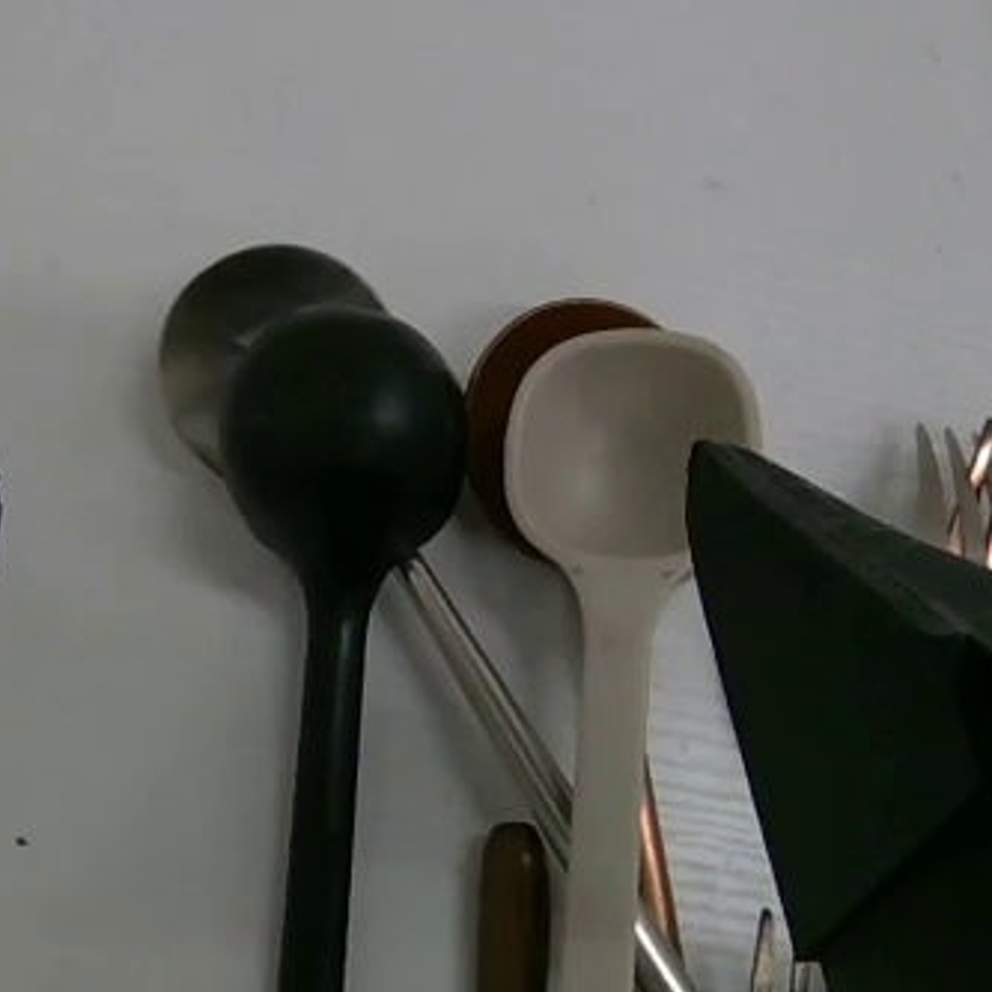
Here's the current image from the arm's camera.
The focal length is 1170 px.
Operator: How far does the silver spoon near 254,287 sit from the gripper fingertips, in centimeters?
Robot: 8.4cm
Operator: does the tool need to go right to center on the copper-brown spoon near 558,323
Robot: Yes
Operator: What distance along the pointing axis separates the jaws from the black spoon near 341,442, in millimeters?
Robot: 30mm
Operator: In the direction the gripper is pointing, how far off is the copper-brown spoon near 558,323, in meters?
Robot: 0.065m
